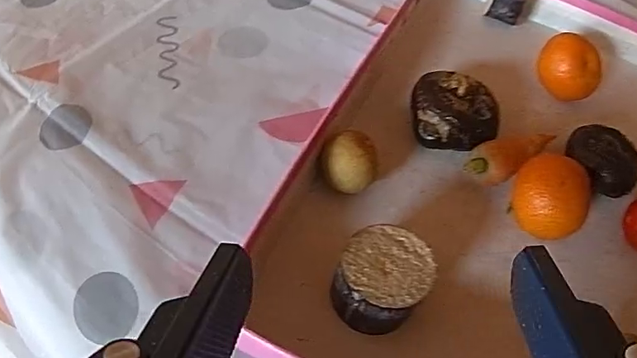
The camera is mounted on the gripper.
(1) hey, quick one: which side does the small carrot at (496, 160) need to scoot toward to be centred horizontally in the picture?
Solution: Left
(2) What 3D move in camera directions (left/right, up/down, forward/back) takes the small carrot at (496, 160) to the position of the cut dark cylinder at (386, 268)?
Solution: Left 5.1 centimeters, down 3.3 centimeters, back 5.3 centimeters
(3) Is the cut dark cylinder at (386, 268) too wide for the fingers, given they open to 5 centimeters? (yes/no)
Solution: No
